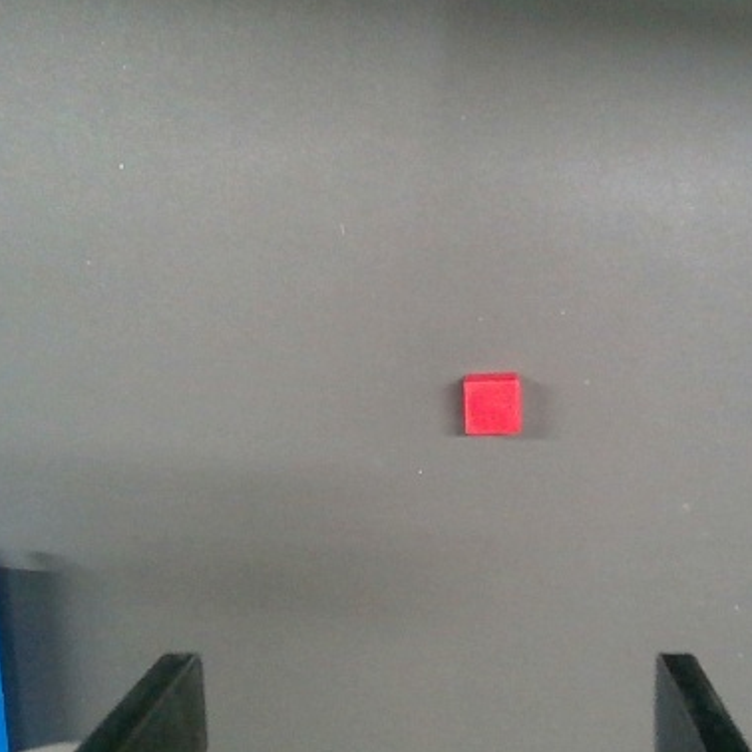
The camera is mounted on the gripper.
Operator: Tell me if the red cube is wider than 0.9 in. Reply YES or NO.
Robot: YES
